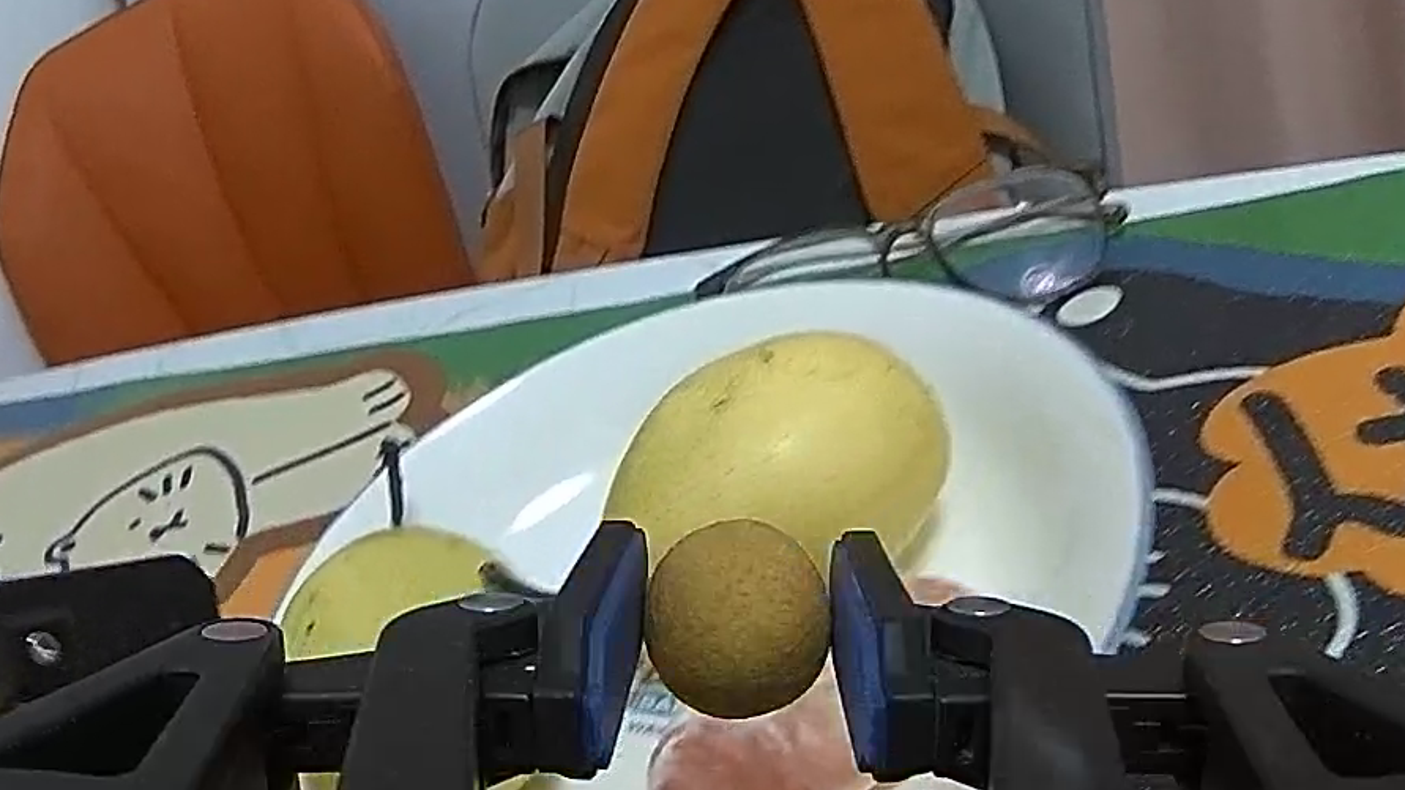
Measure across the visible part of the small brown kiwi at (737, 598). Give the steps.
True size ~ 2.3 cm
Edges: (737, 521), (737, 718)
Size in the image = 718 - 521 = 197 px
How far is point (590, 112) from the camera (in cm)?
72.9
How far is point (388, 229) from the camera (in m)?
1.067
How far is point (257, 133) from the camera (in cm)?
107.6
